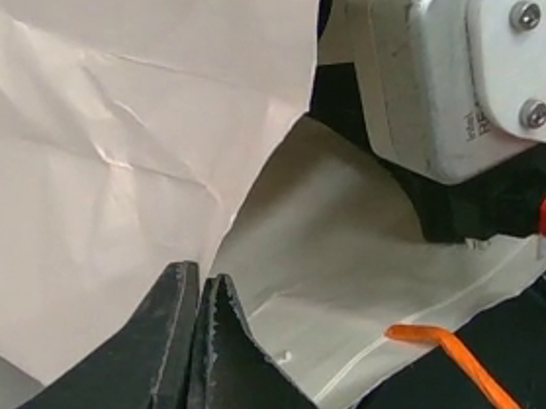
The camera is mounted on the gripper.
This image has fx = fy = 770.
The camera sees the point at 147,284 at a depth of 6.3in.
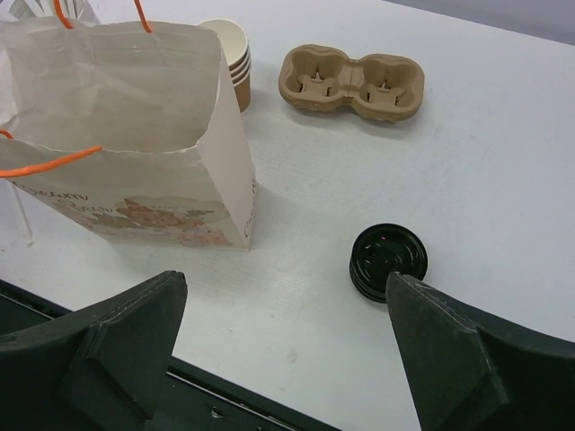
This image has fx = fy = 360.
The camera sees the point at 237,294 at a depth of 18.8in.
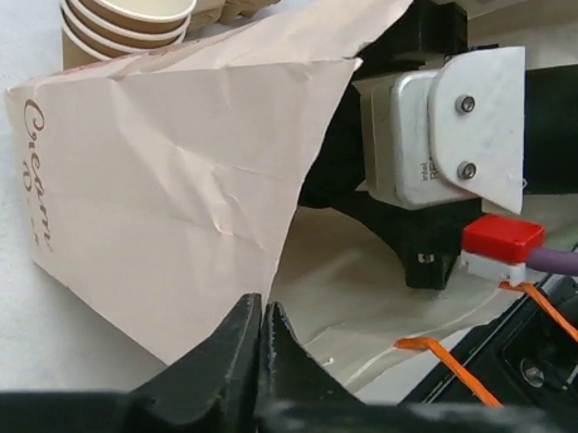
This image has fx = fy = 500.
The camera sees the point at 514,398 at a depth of 18.4in.
